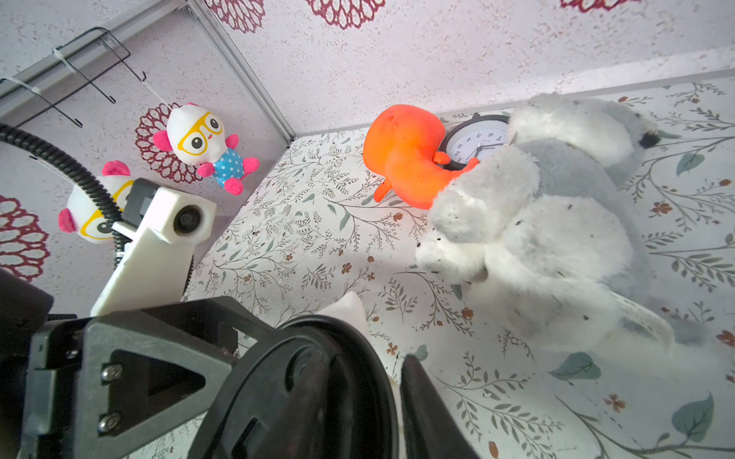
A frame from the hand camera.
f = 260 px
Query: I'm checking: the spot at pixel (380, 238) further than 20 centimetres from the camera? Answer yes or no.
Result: Yes
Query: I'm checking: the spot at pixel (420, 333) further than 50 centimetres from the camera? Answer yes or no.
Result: No
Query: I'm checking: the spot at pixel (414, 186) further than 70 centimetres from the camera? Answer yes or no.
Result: No
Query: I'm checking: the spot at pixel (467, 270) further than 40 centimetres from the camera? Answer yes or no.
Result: No
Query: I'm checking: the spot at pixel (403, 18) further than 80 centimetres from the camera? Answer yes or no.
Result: No
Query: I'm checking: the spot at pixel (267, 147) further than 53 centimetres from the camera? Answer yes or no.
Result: Yes
